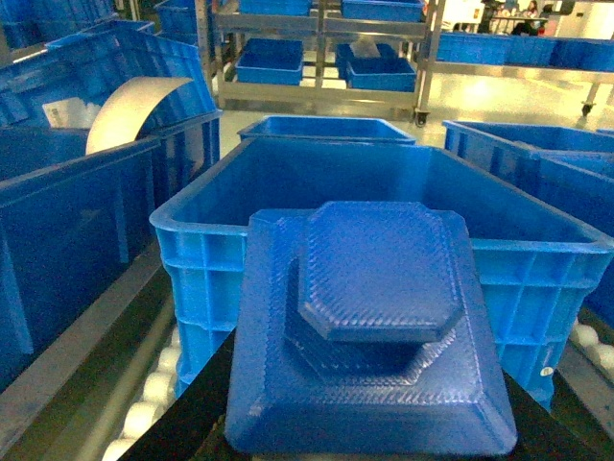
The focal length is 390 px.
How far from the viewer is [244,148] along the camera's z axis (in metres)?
0.546

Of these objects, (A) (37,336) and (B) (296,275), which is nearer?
(B) (296,275)

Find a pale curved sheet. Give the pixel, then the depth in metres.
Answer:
(135, 107), 0.555 metres

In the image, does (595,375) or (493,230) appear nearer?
(595,375)

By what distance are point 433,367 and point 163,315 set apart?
1.484ft

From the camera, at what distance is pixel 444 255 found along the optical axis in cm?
6.7

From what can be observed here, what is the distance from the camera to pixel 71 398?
1.034 feet

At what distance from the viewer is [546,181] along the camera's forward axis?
1.923ft

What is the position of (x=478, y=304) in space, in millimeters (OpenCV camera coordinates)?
(28, 11, 67)

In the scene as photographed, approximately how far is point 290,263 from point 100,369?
36.5cm

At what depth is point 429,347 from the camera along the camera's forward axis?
63mm

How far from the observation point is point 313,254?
0.063 meters

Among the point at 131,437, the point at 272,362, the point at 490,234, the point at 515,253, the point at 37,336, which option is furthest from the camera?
the point at 490,234

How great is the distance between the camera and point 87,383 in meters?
0.335

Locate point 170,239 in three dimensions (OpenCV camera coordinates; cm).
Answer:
(-9.3, 0.0, 24.7)

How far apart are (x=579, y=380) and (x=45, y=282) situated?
49.5 centimetres

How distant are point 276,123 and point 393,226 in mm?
1017

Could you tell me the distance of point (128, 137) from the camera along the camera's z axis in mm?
540
